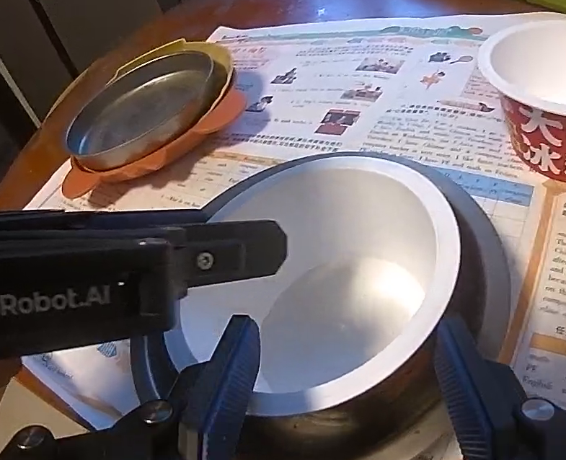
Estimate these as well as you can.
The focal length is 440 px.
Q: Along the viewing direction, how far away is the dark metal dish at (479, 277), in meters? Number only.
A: 0.141
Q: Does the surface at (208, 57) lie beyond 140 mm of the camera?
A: yes
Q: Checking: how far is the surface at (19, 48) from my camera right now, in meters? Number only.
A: 1.294
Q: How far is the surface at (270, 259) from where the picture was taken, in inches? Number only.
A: 5.9
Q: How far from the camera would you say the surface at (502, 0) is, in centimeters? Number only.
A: 35.4
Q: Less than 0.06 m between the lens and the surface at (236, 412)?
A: no
